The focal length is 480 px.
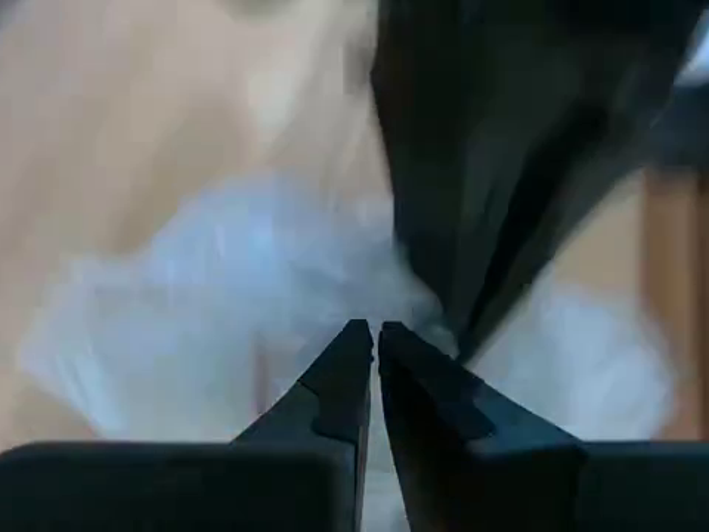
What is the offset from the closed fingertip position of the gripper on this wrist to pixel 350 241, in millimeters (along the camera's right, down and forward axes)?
(-10, -30, 104)

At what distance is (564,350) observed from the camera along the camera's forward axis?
0.234m

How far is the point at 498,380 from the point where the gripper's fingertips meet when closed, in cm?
12.8

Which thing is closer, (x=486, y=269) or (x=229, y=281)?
(x=486, y=269)

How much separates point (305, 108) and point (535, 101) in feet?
0.515

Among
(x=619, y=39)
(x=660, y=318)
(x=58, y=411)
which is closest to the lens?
(x=619, y=39)

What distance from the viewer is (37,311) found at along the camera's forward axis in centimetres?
16.9

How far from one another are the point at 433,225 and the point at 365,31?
0.590 ft

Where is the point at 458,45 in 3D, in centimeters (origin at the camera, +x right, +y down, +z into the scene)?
(1.8, -3.8, 8.1)

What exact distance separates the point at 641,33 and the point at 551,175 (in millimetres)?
26

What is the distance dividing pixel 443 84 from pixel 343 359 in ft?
0.173

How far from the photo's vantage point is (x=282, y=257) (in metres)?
0.202

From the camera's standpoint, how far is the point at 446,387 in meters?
0.073

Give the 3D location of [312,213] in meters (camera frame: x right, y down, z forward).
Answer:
(-0.019, -0.023, 0.212)

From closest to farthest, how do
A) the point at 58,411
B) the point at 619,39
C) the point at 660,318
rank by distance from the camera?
the point at 619,39
the point at 58,411
the point at 660,318

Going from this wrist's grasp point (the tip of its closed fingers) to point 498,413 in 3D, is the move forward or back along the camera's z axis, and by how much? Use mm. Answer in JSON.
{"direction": "back", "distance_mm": 44}

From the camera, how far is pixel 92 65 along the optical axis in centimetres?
19.8

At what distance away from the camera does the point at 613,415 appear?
234mm

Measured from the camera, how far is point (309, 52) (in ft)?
0.764

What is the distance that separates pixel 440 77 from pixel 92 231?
0.497ft

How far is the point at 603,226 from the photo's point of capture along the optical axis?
10.34 inches

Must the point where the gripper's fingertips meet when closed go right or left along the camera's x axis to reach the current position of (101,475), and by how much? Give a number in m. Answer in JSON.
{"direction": "left", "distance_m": 0.026}

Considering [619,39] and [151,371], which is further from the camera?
[151,371]

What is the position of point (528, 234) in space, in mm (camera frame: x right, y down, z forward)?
(35, -6, 97)

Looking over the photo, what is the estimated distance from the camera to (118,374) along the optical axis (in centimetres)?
17.2

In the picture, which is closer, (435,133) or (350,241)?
(435,133)
